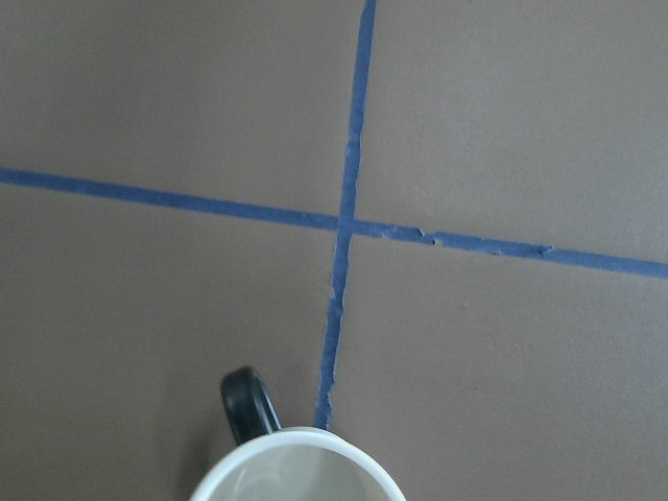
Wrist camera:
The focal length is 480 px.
If I'm looking through this camera, how far away is the point at 31,434, in m? Leave out the unit.
=> 0.27
If I'm looking through this camera, how far away is the point at 91,29, in m? Leave out the unit.
=> 0.33
If I'm looking through this camera, how far away is the point at 93,87, in m? Leave out the unit.
=> 0.32
If I'm looking through this camera, how far away is the point at 86,285, in m? Leave out the unit.
=> 0.29
If I'm looking through this camera, how far away is the point at 341,211, in m? Leave out the unit.
=> 0.31
If I'm looking through this camera, how far away is the point at 463,116, in m? Leave out the unit.
=> 0.33
Please report the distance between the lens and the point at 118,440. [m] Leave out the unit.
=> 0.27
